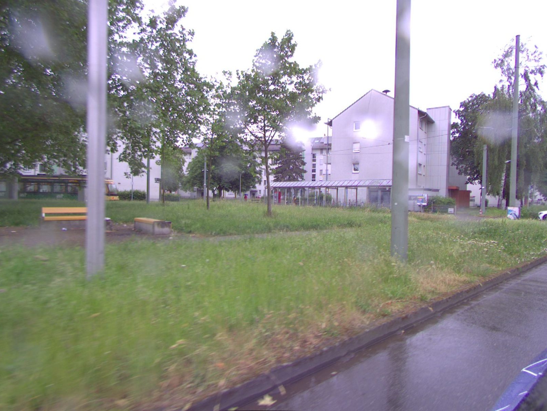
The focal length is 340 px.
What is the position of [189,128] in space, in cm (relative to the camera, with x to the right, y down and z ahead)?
(-415, -363, 1646)

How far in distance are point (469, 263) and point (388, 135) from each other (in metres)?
37.9

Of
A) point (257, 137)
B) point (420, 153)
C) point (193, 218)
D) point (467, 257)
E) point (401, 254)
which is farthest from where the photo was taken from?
point (420, 153)

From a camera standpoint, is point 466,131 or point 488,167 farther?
point 466,131

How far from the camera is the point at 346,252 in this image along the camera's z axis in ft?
20.6

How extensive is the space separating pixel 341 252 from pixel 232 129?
1229 centimetres

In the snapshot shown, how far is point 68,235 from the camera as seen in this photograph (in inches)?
401

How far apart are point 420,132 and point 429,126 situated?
17.8 ft

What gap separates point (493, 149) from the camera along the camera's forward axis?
33644mm

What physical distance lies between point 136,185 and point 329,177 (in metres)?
30.4

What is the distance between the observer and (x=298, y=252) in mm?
6771

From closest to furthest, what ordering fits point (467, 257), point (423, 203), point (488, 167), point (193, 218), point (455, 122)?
1. point (467, 257)
2. point (193, 218)
3. point (423, 203)
4. point (488, 167)
5. point (455, 122)

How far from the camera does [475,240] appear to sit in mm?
8344

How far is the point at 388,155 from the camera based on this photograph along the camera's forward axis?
4223cm

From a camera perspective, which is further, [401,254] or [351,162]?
[351,162]

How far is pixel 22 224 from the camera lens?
39.4 feet

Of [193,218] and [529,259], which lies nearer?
[529,259]

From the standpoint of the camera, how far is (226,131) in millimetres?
19837

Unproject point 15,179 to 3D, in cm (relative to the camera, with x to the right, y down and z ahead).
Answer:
(-1386, -134, 1767)

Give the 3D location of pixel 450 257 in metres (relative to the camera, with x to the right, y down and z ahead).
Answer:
(3.03, 0.86, 5.95)

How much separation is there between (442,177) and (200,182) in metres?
32.4

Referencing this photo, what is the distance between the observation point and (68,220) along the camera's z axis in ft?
38.7

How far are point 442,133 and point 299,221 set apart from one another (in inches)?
1411
